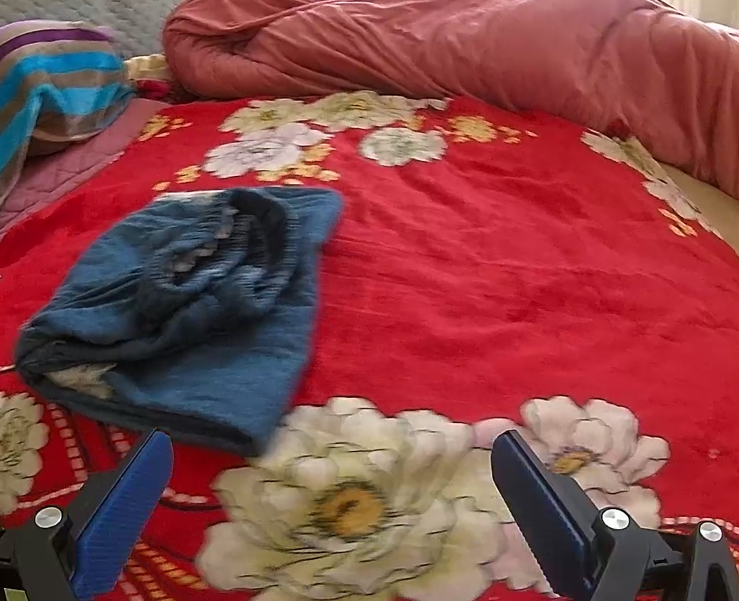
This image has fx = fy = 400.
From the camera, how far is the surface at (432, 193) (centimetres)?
37.5 centimetres
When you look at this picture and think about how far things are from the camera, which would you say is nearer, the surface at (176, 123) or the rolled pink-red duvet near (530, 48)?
The rolled pink-red duvet near (530, 48)
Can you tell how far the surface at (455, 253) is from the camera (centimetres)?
29.6 centimetres
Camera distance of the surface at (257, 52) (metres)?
0.682 metres
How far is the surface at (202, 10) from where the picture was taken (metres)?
0.644 metres
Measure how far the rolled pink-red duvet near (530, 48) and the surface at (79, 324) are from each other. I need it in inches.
26.6 inches
